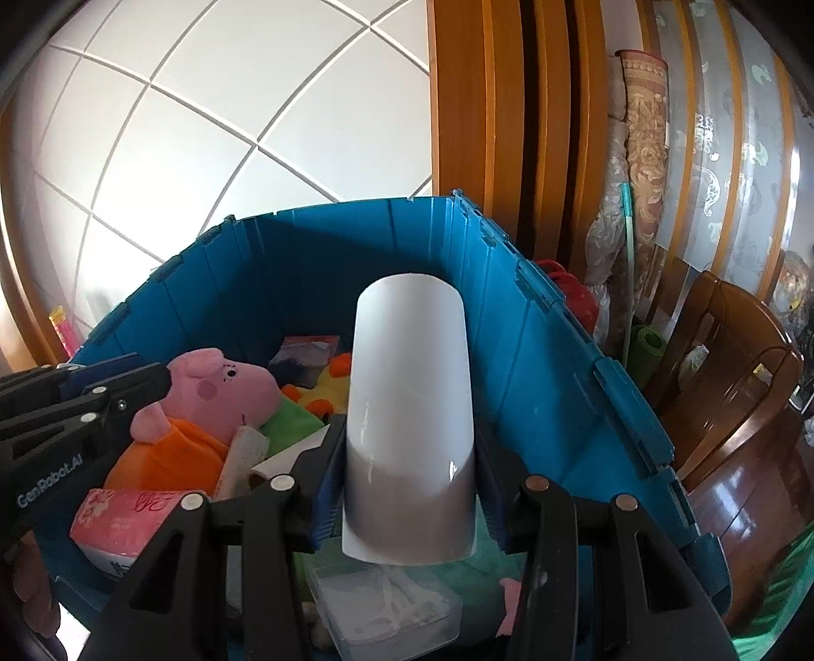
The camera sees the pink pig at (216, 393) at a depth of 0.21 metres.
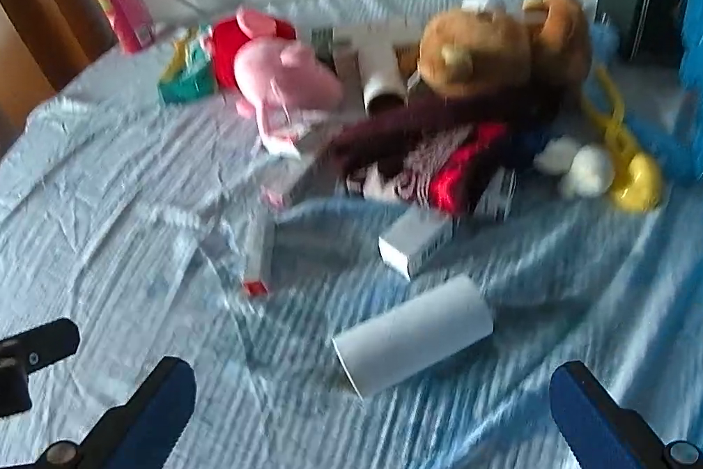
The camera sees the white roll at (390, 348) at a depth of 0.27 metres.
